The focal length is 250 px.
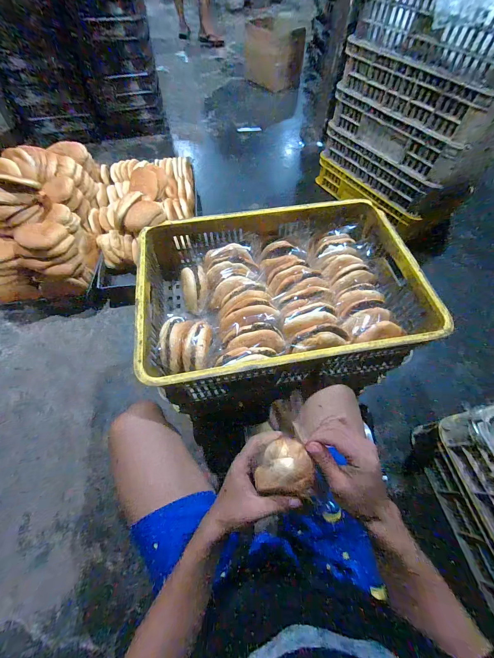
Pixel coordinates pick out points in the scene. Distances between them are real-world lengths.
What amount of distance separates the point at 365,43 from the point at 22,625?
198.0cm

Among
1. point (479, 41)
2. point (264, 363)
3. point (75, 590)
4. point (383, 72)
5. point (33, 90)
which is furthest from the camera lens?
point (33, 90)

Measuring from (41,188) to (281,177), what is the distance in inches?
61.39

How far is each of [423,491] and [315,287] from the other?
2.285ft

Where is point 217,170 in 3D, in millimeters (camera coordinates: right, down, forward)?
(-239, -1265, 2019)

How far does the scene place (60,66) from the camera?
148.5cm

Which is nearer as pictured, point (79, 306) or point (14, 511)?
point (14, 511)

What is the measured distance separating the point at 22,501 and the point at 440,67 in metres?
1.78

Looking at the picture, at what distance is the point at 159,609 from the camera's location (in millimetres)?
293

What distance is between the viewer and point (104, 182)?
124.0 centimetres

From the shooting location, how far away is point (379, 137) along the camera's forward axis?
1048 mm

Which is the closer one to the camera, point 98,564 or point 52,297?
point 98,564

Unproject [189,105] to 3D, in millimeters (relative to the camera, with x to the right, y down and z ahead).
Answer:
(-488, -1907, 2160)

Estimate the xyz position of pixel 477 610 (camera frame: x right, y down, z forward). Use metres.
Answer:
(0.561, 0.685, 0.616)

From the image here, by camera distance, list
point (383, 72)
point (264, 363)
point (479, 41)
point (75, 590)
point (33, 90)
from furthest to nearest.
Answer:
point (33, 90), point (383, 72), point (479, 41), point (75, 590), point (264, 363)

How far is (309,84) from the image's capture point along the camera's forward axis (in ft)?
5.99

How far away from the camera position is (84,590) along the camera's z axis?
61.8cm

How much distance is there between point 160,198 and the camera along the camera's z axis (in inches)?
44.43

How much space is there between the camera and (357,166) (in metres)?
1.18

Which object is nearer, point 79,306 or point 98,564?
point 98,564

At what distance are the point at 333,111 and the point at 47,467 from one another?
1748mm

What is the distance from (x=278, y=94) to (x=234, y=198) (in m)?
0.75

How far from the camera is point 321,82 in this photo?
179.5cm
